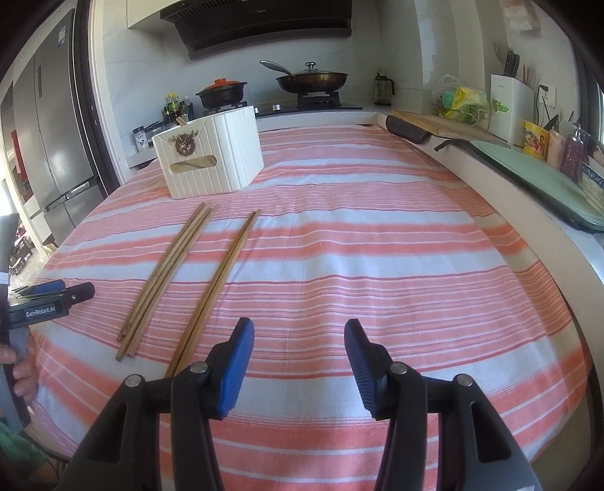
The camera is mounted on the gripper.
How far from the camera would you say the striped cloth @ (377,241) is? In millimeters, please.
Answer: 216
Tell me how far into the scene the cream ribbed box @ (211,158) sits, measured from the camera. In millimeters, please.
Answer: 308
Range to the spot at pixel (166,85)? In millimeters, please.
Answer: 910
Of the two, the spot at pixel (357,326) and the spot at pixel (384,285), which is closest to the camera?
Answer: spot at pixel (357,326)
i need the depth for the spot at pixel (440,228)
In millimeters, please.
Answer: 222
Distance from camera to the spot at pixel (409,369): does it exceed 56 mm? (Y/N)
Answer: Y
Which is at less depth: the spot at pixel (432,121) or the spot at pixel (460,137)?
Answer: spot at pixel (460,137)
